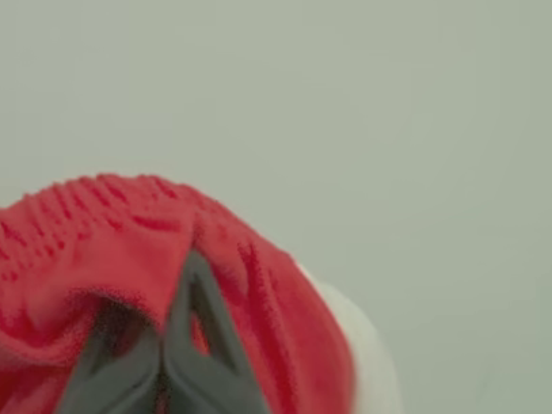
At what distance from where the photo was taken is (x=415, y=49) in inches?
19.26

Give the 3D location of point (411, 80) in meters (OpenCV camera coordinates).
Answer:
(0.089, -0.085, 0.494)

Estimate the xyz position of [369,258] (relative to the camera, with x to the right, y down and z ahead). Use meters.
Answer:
(0.067, 0.039, 0.521)

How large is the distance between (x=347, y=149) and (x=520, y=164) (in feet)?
0.41

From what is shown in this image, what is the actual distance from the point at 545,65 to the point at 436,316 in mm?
192

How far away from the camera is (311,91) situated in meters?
0.48

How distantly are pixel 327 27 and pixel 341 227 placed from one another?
5.49 inches

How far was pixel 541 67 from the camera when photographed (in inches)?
20.15

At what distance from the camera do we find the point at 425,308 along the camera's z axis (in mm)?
540

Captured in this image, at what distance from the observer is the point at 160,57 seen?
17.76 inches

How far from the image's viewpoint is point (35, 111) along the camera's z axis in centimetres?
44.0

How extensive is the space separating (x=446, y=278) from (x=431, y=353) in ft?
0.20

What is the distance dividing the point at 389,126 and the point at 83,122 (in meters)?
0.21

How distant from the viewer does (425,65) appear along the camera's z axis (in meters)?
0.49

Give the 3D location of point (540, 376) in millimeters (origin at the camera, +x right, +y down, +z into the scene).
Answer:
(200, 132, 562)

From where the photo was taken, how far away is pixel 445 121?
50.7cm

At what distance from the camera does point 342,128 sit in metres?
0.49
